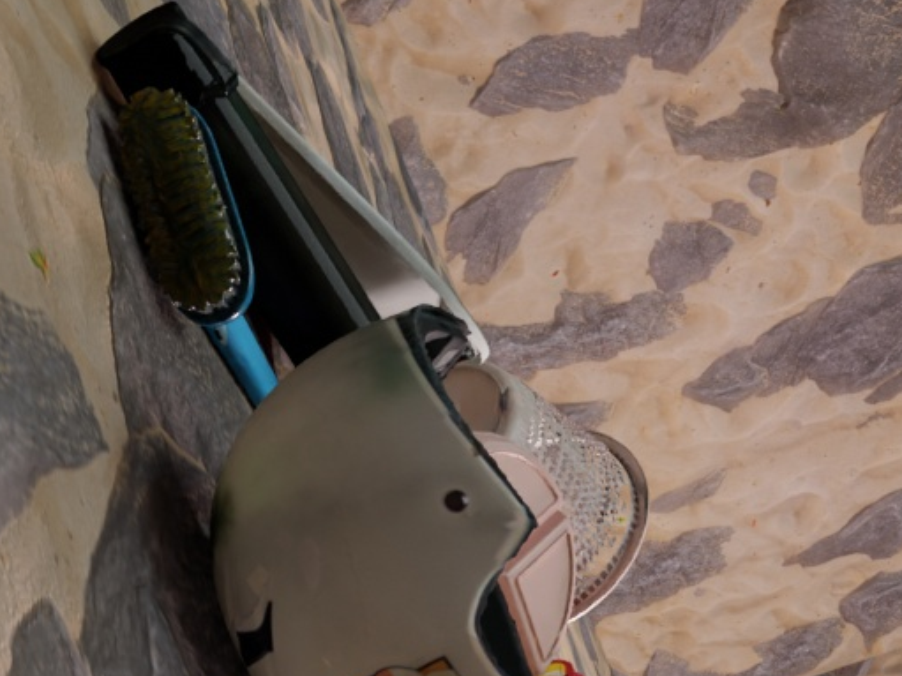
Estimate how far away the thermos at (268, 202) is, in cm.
102.1
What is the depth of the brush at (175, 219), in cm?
94.9
